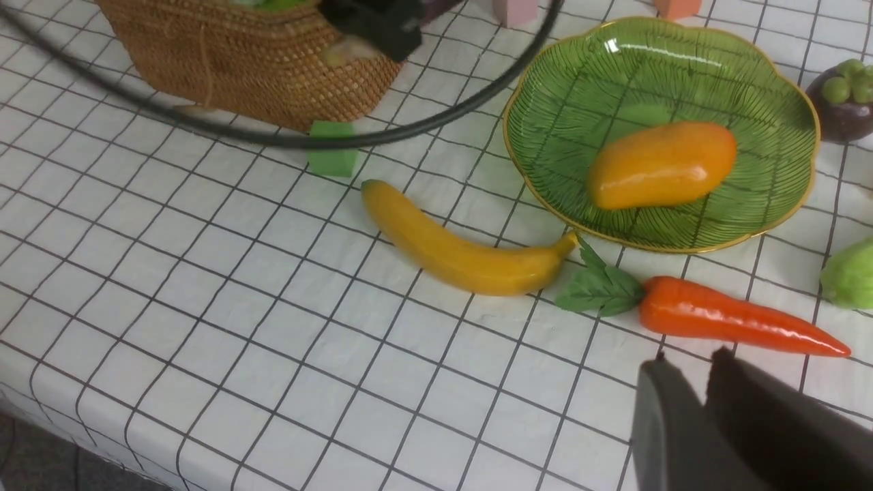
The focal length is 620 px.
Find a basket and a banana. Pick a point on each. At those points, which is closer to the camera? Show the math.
Basket: pixel (228, 56), depth ≈ 52.7 cm
Banana: pixel (492, 271), depth ≈ 46.4 cm
Depths: 46.4 < 52.7
Closer to the camera: banana
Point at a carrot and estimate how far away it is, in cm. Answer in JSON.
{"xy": [686, 311], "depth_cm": 43.1}
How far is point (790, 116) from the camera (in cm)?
52.7
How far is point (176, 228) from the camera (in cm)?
54.3
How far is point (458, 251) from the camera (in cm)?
47.2
